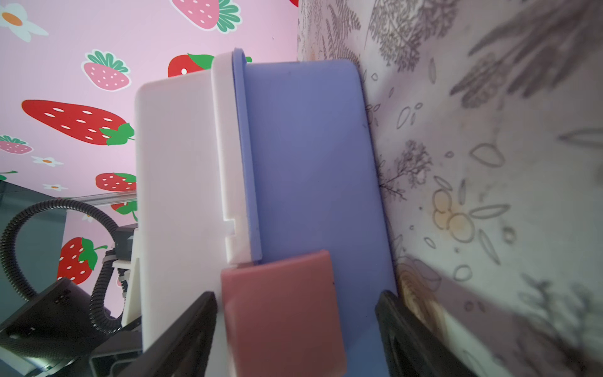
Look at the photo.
The pink latch — depth? Tell me briefly.
The camera sees the pink latch at a depth of 8.9 cm.
Lateral offset, tool tip to the pink latch? Tell me briefly.
The left/right gap between the gripper fingers and the pink latch measures 0.7 cm left.
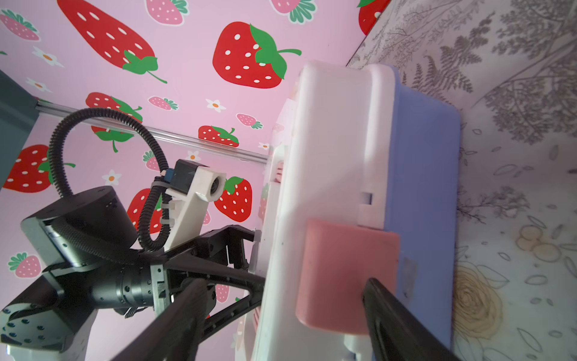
The pink latch — depth? Tell me briefly.
The camera sees the pink latch at a depth of 10.3 cm.
Lateral offset, tool tip to the pink latch? Tell me briefly.
The left/right gap between the gripper fingers and the pink latch measures 3.1 cm right.
